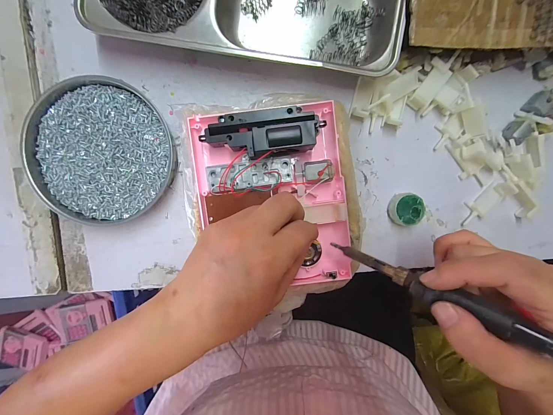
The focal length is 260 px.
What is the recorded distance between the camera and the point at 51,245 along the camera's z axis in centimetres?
26.6

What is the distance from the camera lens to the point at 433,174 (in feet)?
0.91

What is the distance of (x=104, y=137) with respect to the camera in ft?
0.84

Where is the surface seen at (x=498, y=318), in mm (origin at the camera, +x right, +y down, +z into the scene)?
(129, 64, 149)

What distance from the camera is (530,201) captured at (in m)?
0.26

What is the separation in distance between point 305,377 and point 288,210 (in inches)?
6.64

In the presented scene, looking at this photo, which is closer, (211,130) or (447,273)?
(447,273)

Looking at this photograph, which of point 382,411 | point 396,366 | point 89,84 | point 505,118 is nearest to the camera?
point 382,411

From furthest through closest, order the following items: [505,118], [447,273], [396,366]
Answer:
1. [396,366]
2. [505,118]
3. [447,273]

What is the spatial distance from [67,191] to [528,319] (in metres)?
0.37

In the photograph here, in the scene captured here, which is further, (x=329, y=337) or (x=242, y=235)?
(x=329, y=337)

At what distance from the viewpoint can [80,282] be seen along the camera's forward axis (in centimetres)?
27.6

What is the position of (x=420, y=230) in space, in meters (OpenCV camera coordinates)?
(0.155, 0.025, 0.276)

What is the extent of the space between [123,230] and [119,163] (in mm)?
71

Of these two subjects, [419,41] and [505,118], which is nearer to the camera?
[419,41]

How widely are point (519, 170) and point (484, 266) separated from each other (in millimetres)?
186

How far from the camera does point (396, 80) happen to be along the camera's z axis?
0.25 m

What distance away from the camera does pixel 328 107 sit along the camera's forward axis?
8.97 inches

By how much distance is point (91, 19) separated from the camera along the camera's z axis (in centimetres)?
22.2

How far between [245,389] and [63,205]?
0.812 ft

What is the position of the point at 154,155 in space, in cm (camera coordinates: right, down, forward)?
(-12.2, -5.2, 25.5)

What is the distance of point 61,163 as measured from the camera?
25.0 centimetres

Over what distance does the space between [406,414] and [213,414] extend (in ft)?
0.53
